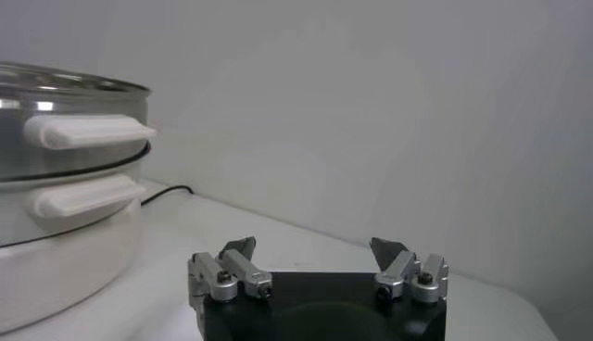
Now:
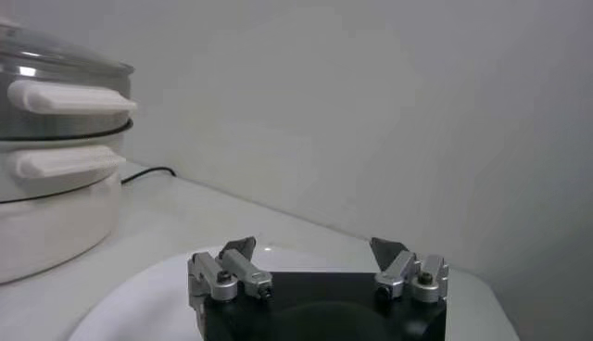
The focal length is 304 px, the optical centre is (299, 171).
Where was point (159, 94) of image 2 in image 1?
[175, 112]
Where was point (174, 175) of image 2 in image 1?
[192, 193]
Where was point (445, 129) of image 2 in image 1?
[477, 137]
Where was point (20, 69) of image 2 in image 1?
[38, 104]
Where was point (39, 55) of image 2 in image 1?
[55, 88]
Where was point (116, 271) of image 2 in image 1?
[139, 306]
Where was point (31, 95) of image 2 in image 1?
[48, 132]
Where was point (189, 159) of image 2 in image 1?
[207, 177]
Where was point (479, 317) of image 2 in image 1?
out of view
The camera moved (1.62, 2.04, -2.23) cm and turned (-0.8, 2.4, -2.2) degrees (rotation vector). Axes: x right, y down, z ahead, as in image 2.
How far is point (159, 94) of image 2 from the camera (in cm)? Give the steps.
Same point in image 1: (175, 112)
Lens distortion: small
Corrected for the turn = (175, 112) rotated by (0.8, -2.4, 2.2) degrees = (162, 101)
Shift in y = 101 - 94 = 7 px, too small to triangulate
Estimated depth ≈ 63.4 cm
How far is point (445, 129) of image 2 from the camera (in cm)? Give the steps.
Same point in image 1: (477, 137)
Lens distortion: small
Corrected for the turn = (477, 137) rotated by (0.8, -2.4, 2.2) degrees = (462, 140)
Shift in x = 462 - 445 = 17 px
Pixels from centre = 462 - 299 = 163 px
Depth = (focal length · move right - pixels from centre · move ahead) / shift = (304 · 1.62 - 163 · (-2.23)) / 17 = (492.48 - (-363.49)) / 17 = 855.97 / 17 = 50.4 cm
